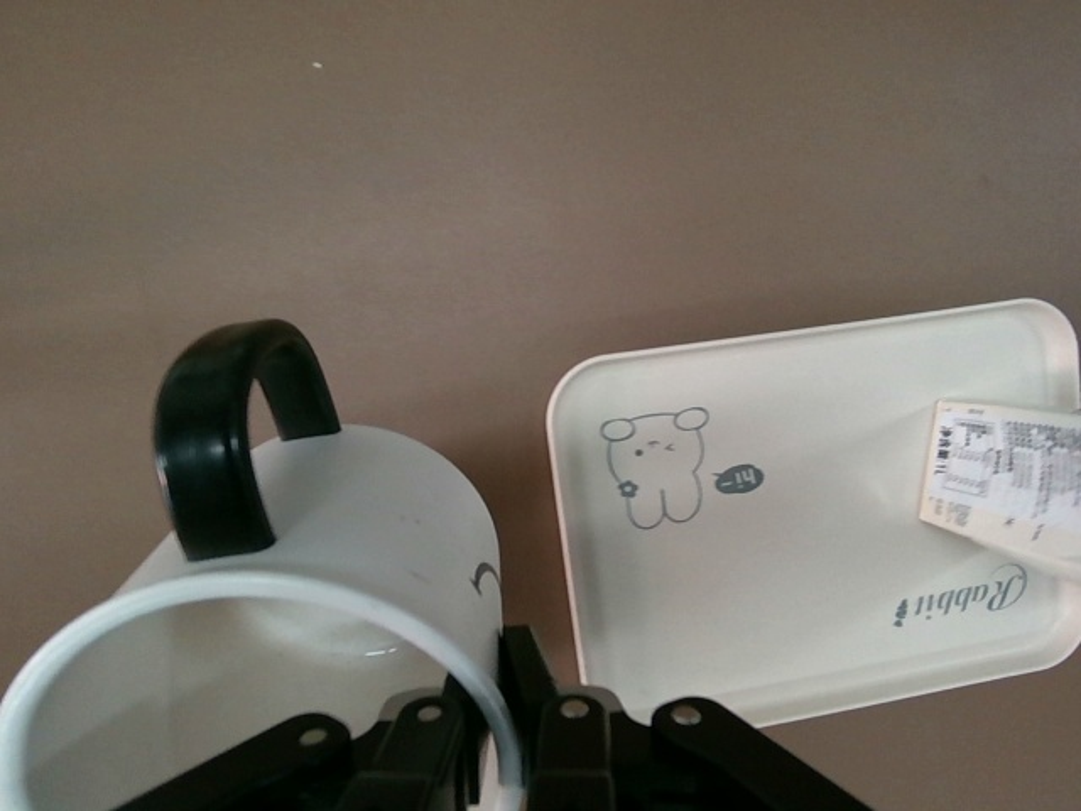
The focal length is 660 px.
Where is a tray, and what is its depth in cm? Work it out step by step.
Position in the image: (755, 570)
Edges: (804, 330), (855, 707)
Apparent size = sqrt((855 - 804)**2 + (707 - 330)**2) = 380 px
Actual size ~ 21.9 cm
Depth = focal length * actual size / apparent size = 660 * 21.9 / 380 = 38.0 cm
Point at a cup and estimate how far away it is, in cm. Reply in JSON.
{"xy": [325, 578], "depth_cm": 11.3}
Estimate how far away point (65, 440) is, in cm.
32.1
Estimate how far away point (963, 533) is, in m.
0.343
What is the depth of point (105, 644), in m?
0.138
